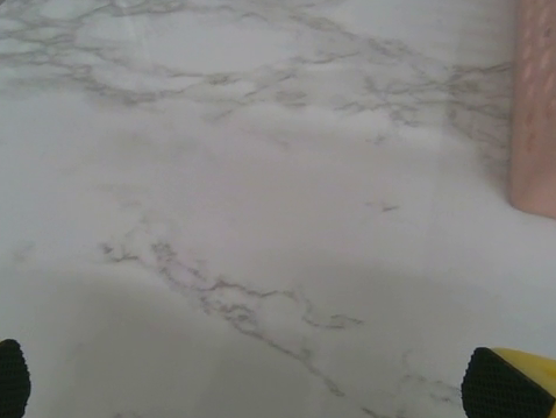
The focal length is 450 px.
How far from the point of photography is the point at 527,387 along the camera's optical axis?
80 millimetres

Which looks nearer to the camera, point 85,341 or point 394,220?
point 85,341

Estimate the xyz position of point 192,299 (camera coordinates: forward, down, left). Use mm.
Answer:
(156, 32, 30)

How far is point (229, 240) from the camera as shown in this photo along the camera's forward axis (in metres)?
0.171

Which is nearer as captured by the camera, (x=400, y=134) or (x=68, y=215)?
(x=68, y=215)

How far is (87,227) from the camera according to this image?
172 mm

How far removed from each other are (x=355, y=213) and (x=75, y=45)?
17.7cm

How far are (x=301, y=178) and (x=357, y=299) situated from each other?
57mm

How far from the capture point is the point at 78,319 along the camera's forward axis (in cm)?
14.9

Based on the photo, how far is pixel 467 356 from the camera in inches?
5.81

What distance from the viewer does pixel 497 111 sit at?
21.7 centimetres

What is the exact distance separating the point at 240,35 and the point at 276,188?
0.351ft

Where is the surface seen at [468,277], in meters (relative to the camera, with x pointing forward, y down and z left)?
(0.165, 0.024, -0.067)

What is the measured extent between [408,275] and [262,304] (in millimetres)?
53

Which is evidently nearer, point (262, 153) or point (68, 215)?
point (68, 215)

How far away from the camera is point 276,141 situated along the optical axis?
0.661ft

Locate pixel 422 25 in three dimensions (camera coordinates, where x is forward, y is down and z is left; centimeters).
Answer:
(25.6, -9.9, -7.8)

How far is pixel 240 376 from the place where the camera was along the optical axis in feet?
0.461

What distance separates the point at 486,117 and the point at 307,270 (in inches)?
4.57

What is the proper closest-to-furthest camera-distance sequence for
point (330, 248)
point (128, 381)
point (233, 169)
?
point (128, 381) < point (330, 248) < point (233, 169)

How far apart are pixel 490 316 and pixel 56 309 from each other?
0.488 feet

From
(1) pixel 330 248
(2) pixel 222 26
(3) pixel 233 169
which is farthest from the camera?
(2) pixel 222 26

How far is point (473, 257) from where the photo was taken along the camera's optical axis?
170 millimetres
